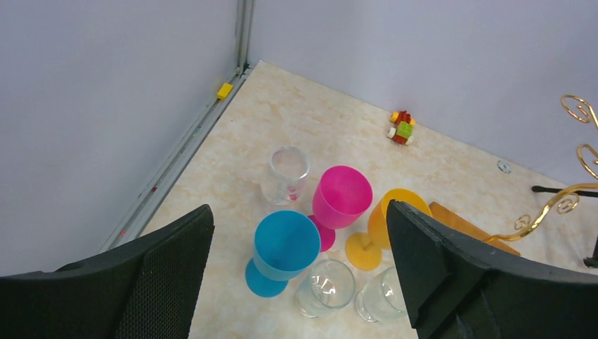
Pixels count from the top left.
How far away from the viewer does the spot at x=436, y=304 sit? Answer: about 3.7 inches
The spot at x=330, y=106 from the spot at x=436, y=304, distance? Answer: about 28.6 inches
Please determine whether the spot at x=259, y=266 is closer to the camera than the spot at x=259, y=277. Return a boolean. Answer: true
